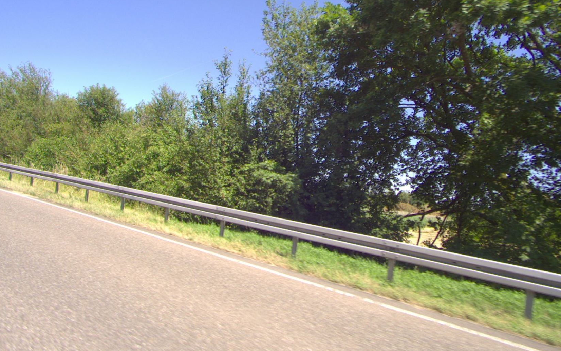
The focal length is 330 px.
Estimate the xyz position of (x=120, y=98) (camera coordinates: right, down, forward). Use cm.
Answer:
(-1051, -485, 2219)

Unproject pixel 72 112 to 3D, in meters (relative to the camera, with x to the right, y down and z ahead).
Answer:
(-14.96, -4.33, 24.32)

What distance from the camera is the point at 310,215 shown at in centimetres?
1047

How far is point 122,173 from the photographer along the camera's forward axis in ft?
45.5

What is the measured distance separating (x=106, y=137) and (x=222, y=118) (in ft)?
26.7

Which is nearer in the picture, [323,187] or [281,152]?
[323,187]

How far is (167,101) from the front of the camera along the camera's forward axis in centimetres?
1800

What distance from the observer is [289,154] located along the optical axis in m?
11.2

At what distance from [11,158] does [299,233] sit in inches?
900

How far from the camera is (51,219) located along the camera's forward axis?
7.61 meters

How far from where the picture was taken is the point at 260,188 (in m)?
9.54

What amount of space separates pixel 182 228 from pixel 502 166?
26.5 feet

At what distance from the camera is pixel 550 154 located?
7548 millimetres

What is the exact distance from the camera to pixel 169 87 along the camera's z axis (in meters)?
18.0

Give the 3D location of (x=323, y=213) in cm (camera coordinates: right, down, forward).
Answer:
(134, 114, 1041)

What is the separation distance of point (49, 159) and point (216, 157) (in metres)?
12.2

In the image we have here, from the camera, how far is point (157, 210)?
12.3 metres

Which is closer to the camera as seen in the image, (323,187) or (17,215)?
(17,215)

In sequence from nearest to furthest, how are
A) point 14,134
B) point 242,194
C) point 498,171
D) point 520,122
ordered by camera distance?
point 498,171 → point 520,122 → point 242,194 → point 14,134

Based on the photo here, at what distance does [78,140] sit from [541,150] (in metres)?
21.9

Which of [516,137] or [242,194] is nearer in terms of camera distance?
[516,137]

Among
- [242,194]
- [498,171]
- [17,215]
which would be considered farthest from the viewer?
[242,194]

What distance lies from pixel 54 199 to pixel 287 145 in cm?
750
